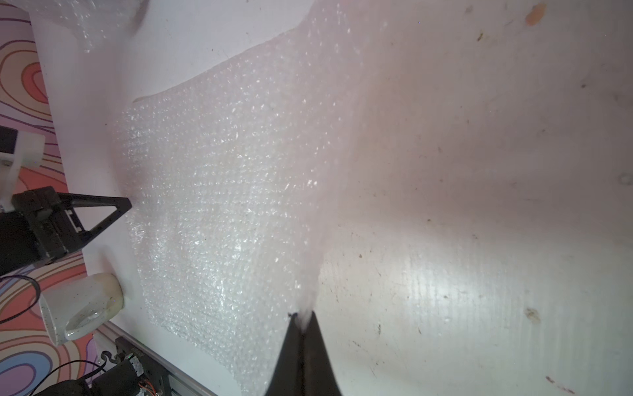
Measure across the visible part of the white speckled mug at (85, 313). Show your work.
Real size ≈ 9.0 cm
Edges: (73, 280), (92, 332)
Size in the image = sqrt((92 - 73)^2 + (332 - 280)^2) = 55 px
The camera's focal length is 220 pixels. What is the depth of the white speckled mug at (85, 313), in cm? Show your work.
Depth = focal length * real size / size in the image = 220 * 9.0 / 55 = 36.0 cm
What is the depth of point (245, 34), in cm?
19.0
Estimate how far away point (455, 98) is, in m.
0.123
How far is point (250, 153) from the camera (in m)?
0.200
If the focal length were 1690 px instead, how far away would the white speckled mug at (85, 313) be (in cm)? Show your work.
Depth = focal length * real size / size in the image = 1690 * 9.0 / 55 = 276.5 cm
